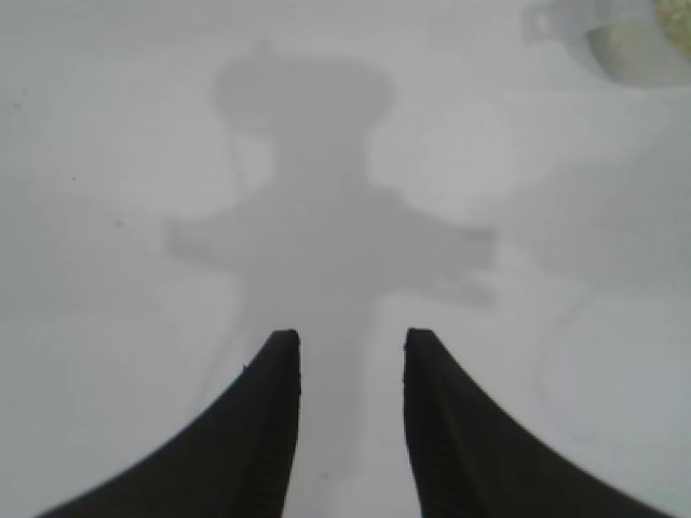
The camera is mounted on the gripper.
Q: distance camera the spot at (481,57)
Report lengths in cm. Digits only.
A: 27.9
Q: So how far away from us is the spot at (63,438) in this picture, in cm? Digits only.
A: 33.4
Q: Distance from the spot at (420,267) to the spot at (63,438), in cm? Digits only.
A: 23.5
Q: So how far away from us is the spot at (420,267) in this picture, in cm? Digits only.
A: 29.8
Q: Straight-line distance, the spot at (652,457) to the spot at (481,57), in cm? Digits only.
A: 23.1
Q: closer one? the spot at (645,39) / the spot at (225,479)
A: spot at (225,479)
